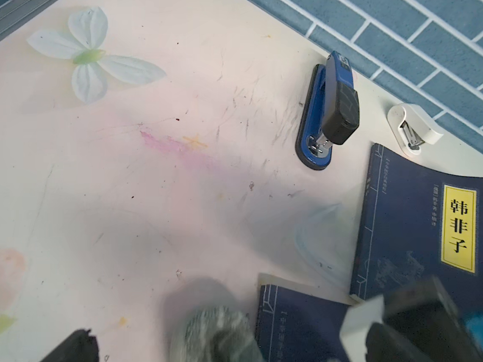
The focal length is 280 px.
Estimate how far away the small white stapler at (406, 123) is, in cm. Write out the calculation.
Physical size ≈ 5.8 cm
Edge pixels: (391, 108), (425, 142)
Size in pixels = √((425 - 391)² + (142 - 108)²) = 48 px
Depth = focal length · physical size / size in pixels = 280 · 5.8 / 48 = 33.8 cm
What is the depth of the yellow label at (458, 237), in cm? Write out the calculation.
Physical size ≈ 8.4 cm
Edge pixels: (458, 267), (459, 188)
Size in pixels = √((459 - 458)² + (267 - 188)²) = 79 px
Depth = focal length · physical size / size in pixels = 280 · 8.4 / 79 = 29.8 cm
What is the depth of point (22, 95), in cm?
23.1
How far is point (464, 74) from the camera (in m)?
0.402
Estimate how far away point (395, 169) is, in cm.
33.0
